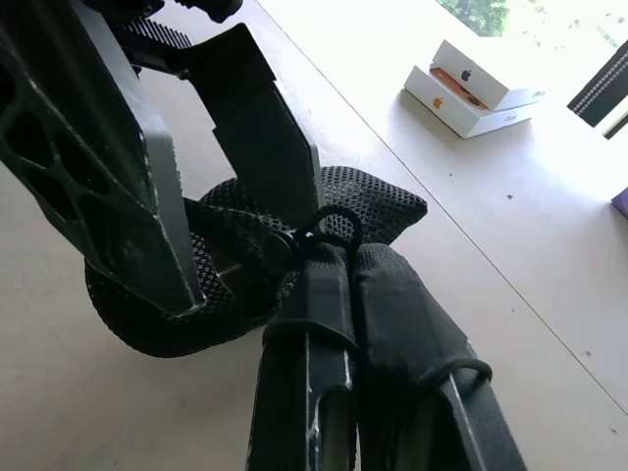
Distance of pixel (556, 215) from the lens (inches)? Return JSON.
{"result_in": 13.5}
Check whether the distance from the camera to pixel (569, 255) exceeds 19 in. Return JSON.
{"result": false}
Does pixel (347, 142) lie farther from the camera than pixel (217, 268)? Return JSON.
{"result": true}
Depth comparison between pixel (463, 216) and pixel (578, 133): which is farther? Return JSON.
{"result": "pixel (578, 133)"}
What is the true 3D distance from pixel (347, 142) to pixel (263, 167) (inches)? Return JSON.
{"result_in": 8.1}
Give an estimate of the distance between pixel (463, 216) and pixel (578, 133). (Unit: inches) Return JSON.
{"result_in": 12.2}
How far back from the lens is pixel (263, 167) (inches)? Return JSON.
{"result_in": 5.0}
